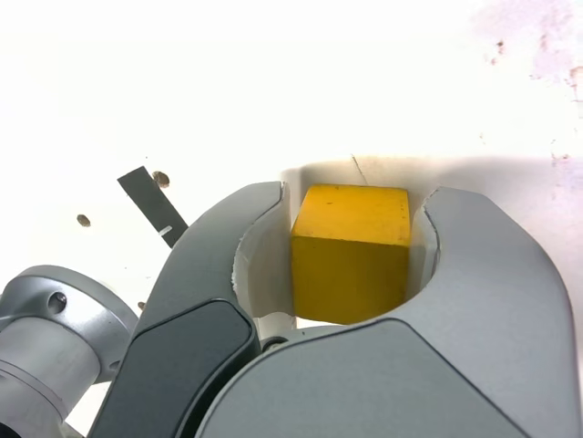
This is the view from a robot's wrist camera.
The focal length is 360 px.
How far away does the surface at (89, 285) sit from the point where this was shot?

~22.5 cm

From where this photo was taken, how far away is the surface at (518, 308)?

~6.3 cm

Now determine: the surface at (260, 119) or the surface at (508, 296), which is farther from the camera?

the surface at (260, 119)

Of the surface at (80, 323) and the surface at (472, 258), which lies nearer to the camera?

the surface at (472, 258)

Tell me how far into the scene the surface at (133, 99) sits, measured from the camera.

~15.3 cm

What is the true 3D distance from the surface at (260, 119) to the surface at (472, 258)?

~9.9 cm

